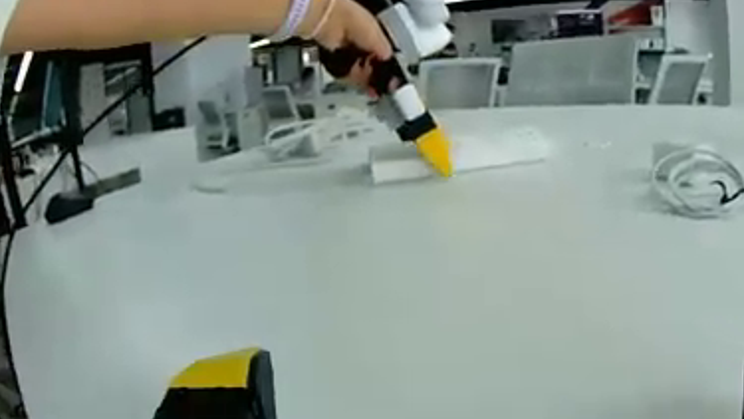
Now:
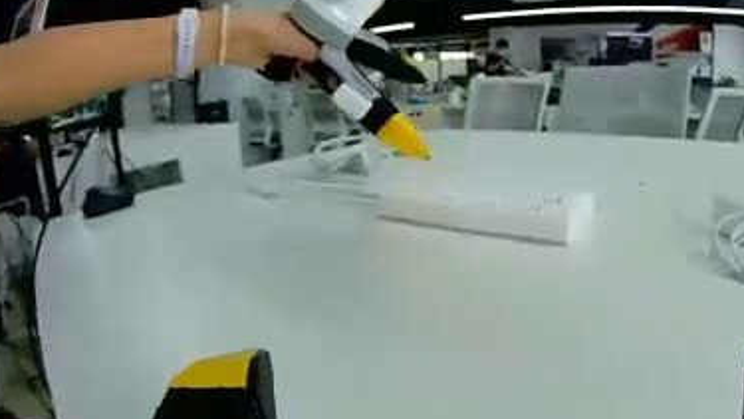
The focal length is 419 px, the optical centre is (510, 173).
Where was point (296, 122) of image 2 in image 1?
[252, 122]
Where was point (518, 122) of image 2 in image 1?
[470, 101]
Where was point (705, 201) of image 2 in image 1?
[647, 149]
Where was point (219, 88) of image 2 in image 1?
[175, 95]
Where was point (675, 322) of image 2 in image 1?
[613, 251]
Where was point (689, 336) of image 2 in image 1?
[627, 262]
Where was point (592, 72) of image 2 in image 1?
[539, 46]
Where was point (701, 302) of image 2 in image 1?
[640, 234]
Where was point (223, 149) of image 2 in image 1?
[180, 152]
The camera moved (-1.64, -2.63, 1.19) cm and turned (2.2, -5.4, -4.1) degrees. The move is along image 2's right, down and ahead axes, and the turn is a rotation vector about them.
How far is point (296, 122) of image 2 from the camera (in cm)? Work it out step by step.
Match in image 1: (252, 122)
Lens distortion: too large to triangulate
Depth ≈ 350.3 cm
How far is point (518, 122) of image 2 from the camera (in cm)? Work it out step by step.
Match in image 1: (470, 101)
Lens distortion: small
Corrected for the turn = (470, 101) rotated by (-2.2, 5.4, 4.1) degrees = (514, 116)
Shift in y = 116 - 122 = -6 px, too small to triangulate
Depth ≈ 203.8 cm
